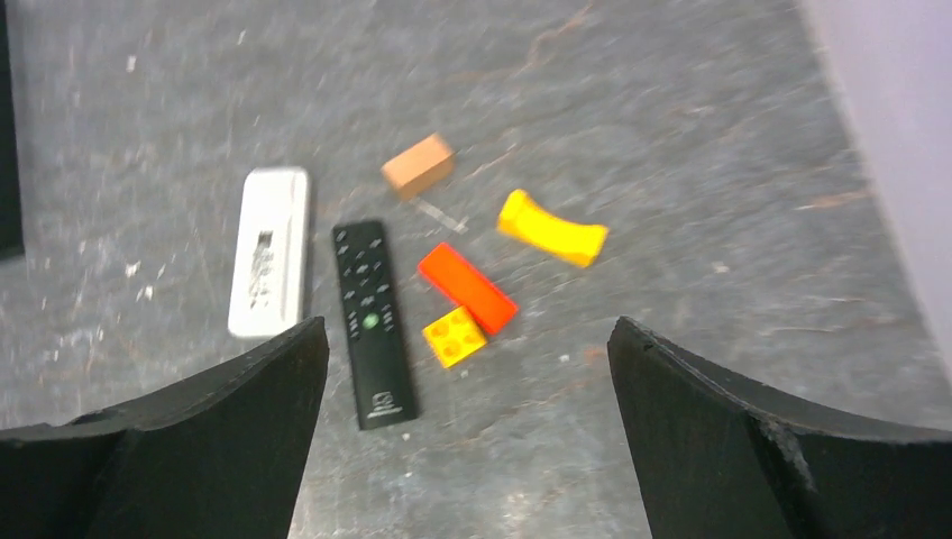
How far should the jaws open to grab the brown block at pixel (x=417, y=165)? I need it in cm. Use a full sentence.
The true width of the brown block at pixel (x=417, y=165) is 3.4 centimeters.
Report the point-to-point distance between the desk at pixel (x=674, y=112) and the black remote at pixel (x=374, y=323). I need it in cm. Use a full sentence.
Between the desk at pixel (x=674, y=112) and the black remote at pixel (x=374, y=323), the distance is 31.4 centimeters.
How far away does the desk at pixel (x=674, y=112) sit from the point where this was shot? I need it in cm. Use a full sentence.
The range from the camera to the desk at pixel (x=674, y=112) is 42.4 centimeters.
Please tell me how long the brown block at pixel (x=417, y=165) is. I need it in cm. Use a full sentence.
From one end to the other, the brown block at pixel (x=417, y=165) is roughly 5.4 centimeters.
